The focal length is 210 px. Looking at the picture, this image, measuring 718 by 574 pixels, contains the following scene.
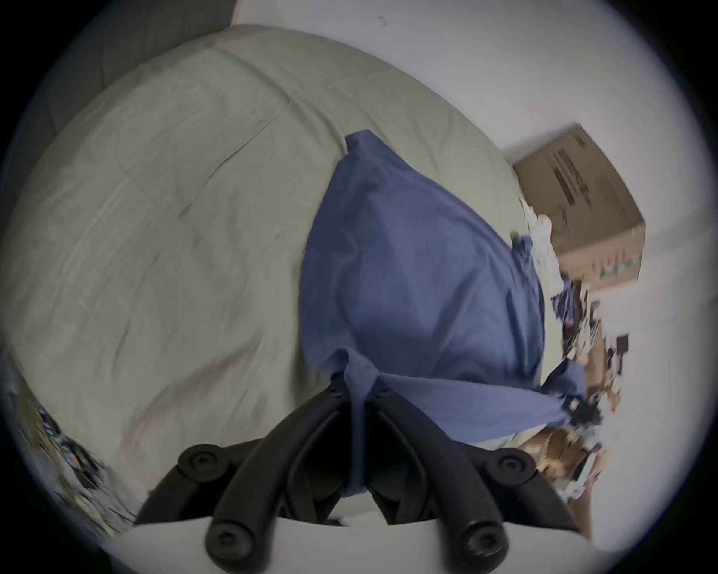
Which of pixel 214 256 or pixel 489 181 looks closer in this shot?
pixel 214 256

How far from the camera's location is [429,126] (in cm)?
40.3

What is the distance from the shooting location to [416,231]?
10.28 inches

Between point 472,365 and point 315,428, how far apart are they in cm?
26.7

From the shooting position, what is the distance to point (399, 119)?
34.5cm

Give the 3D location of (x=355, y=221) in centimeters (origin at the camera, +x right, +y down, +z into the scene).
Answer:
(-0.4, -7.1, 22.0)

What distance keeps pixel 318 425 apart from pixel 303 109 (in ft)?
1.210

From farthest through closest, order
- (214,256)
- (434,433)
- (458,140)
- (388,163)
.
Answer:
(458,140) > (388,163) > (214,256) > (434,433)

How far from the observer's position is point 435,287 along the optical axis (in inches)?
10.01

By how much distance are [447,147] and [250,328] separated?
1.753ft

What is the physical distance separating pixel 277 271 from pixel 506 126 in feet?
3.871

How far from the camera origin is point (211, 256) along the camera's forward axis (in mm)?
154

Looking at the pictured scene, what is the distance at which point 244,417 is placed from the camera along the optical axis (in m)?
0.138

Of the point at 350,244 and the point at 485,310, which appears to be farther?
the point at 485,310

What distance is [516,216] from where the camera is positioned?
533 mm

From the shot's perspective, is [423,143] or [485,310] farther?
[423,143]

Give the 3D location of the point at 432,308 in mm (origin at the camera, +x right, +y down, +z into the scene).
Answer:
(88, 25, 244)

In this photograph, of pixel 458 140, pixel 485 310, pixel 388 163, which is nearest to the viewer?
pixel 388 163

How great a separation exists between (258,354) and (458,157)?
556 millimetres

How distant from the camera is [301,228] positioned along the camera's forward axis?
198 millimetres

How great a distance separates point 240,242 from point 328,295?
9.5 cm

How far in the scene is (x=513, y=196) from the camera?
0.588m

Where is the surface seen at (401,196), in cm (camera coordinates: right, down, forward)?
(5.6, -12.2, 26.2)
